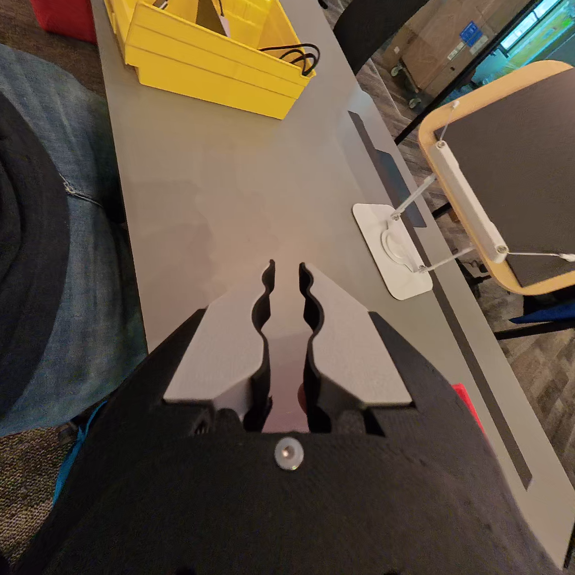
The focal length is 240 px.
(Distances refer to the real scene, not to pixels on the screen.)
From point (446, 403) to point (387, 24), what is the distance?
56.91 inches

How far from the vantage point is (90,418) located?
0.498m

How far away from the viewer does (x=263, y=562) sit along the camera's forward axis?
0.037m

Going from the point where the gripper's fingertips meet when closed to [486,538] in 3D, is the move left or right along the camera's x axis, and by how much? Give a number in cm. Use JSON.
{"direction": "right", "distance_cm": 3.2}

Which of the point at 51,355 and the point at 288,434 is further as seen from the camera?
the point at 51,355

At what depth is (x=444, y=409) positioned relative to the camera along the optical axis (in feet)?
0.203

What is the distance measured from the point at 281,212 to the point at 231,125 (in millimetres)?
184

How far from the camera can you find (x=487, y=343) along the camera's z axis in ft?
1.925

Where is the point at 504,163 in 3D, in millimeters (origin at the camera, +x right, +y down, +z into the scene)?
(335, -191, 372)

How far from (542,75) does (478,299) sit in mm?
2301

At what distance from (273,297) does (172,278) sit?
131 mm

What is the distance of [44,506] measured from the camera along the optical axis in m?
0.604

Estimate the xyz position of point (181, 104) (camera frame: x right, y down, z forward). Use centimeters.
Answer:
(-17.2, -29.7, 39.0)

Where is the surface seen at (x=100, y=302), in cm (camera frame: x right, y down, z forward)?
(-21.3, 1.7, 27.5)

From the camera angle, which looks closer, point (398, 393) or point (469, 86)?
point (398, 393)

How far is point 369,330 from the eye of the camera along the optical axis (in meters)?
0.086

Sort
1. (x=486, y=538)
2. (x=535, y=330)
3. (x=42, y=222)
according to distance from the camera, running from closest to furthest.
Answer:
1. (x=486, y=538)
2. (x=42, y=222)
3. (x=535, y=330)

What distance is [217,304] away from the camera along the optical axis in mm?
97

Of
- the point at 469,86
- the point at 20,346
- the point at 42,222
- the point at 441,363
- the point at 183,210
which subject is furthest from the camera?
the point at 469,86

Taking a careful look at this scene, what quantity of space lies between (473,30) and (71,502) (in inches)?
169.53

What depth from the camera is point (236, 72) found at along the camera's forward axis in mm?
387

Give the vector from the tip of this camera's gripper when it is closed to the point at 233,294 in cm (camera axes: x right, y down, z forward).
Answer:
(-2.4, 1.8, -4.9)

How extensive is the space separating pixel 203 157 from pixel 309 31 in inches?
30.06

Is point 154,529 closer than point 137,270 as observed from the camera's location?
Yes

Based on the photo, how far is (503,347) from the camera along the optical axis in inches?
82.20

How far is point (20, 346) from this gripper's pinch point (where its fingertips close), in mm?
265

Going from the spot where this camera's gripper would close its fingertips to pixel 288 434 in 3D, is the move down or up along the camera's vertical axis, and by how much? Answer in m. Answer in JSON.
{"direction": "down", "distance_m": 0.047}
